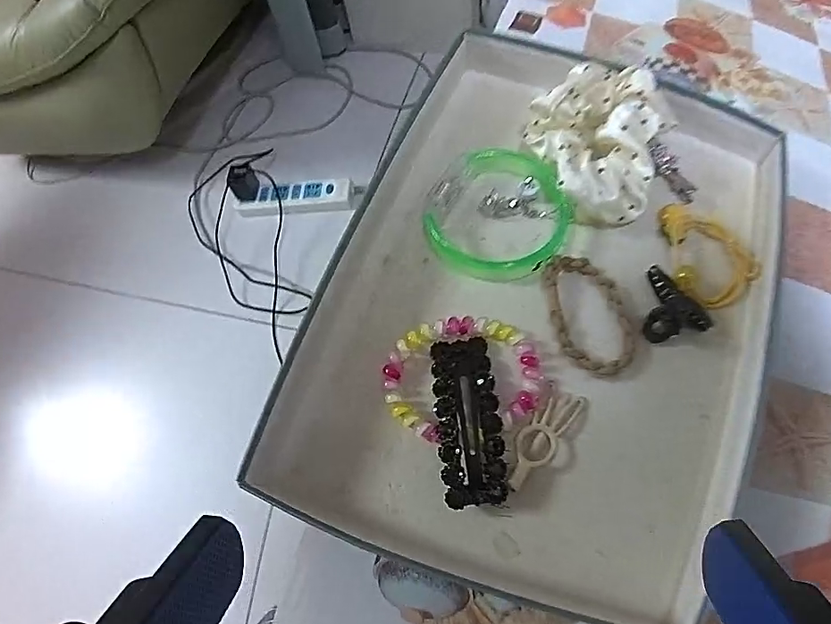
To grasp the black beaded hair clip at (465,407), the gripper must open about 1.1 in.
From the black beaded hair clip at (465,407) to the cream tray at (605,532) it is 3.4 in.
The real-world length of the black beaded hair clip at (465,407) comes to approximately 3.0 in.
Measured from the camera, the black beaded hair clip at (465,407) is 9.8 in away.
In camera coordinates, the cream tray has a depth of 9.6 in.
